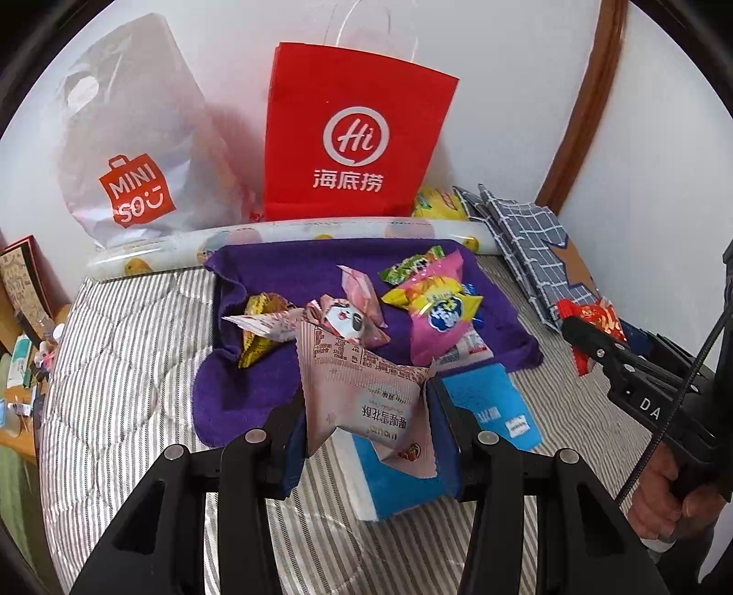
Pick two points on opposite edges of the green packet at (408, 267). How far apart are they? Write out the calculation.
True size ≈ 8.0 cm
Endpoints: (383, 281), (443, 250)
Size in pixels = √((443 − 383)² + (281 − 250)²) = 68 px
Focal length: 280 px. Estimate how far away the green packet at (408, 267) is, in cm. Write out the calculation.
Depth = focal length × true size / size in pixels = 280 × 8.0 / 68 = 32.9 cm
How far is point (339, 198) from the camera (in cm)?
37.0
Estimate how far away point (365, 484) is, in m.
0.15
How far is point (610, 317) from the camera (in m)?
0.14
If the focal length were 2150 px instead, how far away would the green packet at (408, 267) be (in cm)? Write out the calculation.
Depth = focal length × true size / size in pixels = 2150 × 8.0 / 68 = 252.9 cm
